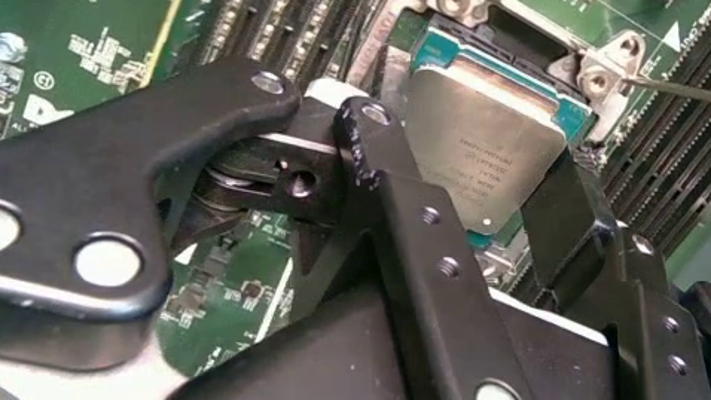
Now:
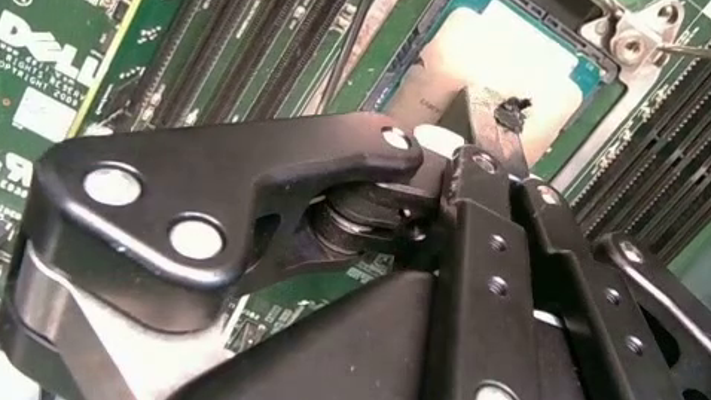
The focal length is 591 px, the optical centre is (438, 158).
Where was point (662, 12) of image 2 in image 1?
[625, 45]
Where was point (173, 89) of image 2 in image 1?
hidden
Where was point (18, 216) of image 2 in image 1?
hidden
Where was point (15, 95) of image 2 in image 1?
hidden
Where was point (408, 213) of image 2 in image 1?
moved
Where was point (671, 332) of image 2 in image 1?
on the gripper
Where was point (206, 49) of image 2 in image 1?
hidden
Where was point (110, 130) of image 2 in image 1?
hidden
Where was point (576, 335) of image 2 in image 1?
on the gripper
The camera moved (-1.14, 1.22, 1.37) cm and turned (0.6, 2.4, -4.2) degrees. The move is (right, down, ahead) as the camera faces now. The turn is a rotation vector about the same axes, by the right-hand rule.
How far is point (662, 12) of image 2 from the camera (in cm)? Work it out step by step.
Match in image 1: (625, 45)
Lens distortion: small
With the camera's turn undone = (625, 45) rotated by (-0.6, -2.4, 4.2) degrees = (605, 66)
Disparity in x = 605 - 662 = -57 px
Pixels from centre = 605 - 438 = 167 px
Depth = (focal length * move right - pixels from centre * move ahead) / disparity = (591 * (-1.14) - 167 * 1.37) / (-57) = (-673.74 - 228.79) / (-57) = -902.53 / (-57) = 15.8 cm
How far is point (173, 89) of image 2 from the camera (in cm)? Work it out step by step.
Match in image 1: hidden, so can't triangulate
Depth by eye ~ 15.1 cm
